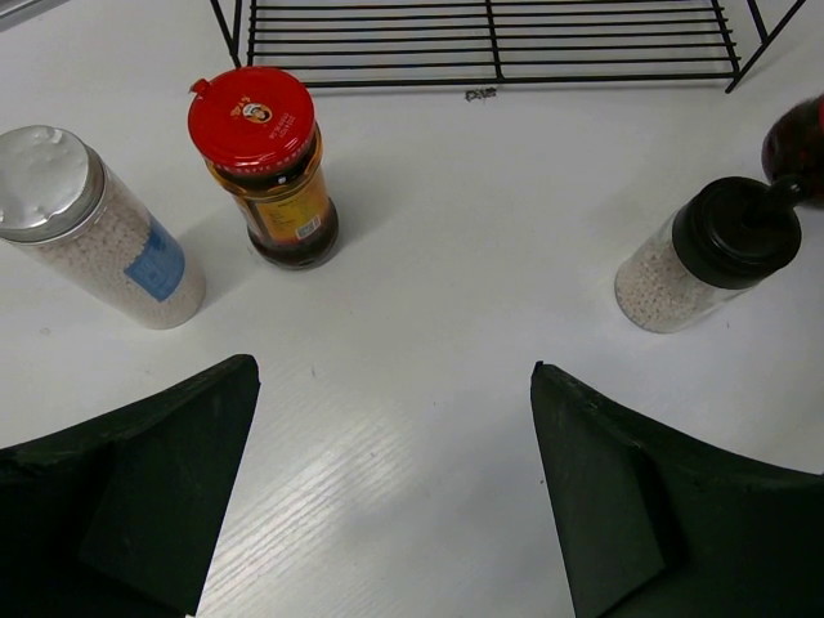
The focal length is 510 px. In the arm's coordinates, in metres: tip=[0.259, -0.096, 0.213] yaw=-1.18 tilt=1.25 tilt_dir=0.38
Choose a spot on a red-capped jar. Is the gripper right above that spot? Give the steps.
Red-capped jar: at (252, 128)
Going straight down, the gripper lands at: (397, 448)
Offset right in the picture ≈ -0.075 m
Offset up in the picture ≈ 0.144 m
Picture right, in the arm's axes = (cos(yaw), sin(yaw)) = (cos(-1.18), sin(-1.18)) = (0.381, -0.925)
Picture up, in the arm's axes = (-sin(yaw), cos(yaw)) = (0.925, 0.381)
Move = offset right * picture right + offset up * picture up = -0.075 * (0.381, -0.925) + 0.144 * (0.925, 0.381) = (0.105, 0.124) m
Target = tip + move = (0.259, -0.096) + (0.105, 0.124) = (0.364, 0.028) m
Distance to move = sqrt(0.105^2 + 0.124^2) = 0.162 m
Lined up (within 0.02 m)? 0.162 >= 0.02, so no
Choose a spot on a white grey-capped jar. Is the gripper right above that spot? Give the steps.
White grey-capped jar: at (70, 213)
Going straight down, the gripper lands at: (397, 448)
Offset right in the picture ≈ -0.150 m
Offset up in the picture ≈ 0.087 m
Picture right, in the arm's axes = (cos(yaw), sin(yaw)) = (cos(-1.18), sin(-1.18)) = (0.381, -0.925)
Picture up, in the arm's axes = (-sin(yaw), cos(yaw)) = (0.925, 0.381)
Move = offset right * picture right + offset up * picture up = -0.150 * (0.381, -0.925) + 0.087 * (0.925, 0.381) = (0.023, 0.172) m
Target = tip + move = (0.259, -0.096) + (0.023, 0.172) = (0.282, 0.076) m
Distance to move = sqrt(0.023^2 + 0.172^2) = 0.174 m
Lined up (within 0.02 m)? 0.174 >= 0.02, so no
